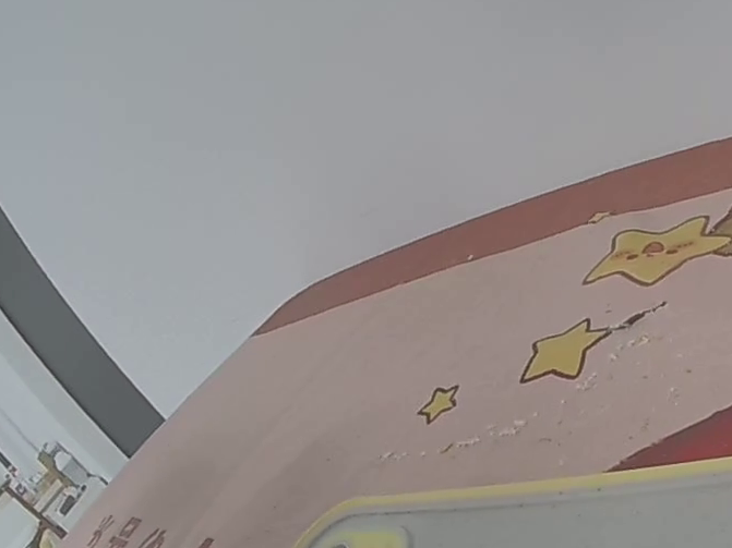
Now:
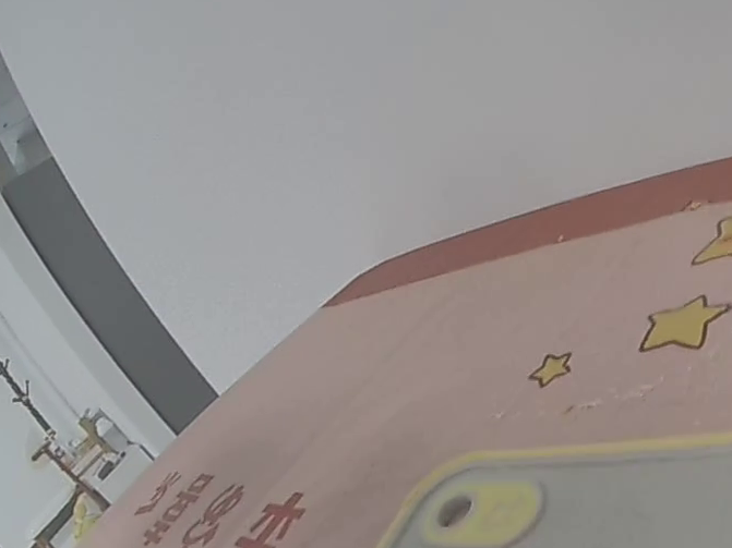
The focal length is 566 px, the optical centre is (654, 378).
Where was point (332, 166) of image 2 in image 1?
[254, 191]
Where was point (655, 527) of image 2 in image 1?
out of view
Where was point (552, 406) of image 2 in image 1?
[434, 445]
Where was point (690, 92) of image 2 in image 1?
[595, 99]
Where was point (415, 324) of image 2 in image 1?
[328, 354]
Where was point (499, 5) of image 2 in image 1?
[400, 21]
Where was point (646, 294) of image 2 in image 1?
[536, 318]
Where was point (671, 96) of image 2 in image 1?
[577, 104]
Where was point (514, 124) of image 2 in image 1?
[425, 141]
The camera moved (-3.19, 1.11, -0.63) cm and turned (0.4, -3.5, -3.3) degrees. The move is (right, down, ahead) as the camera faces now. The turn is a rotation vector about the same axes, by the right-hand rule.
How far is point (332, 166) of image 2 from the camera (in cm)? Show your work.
In image 1: (254, 191)
Lens distortion: too large to triangulate
Depth by eye ≈ 52.8 cm
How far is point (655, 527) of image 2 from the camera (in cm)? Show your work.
In image 1: out of view, so can't triangulate
Depth by eye ≈ 14.0 cm
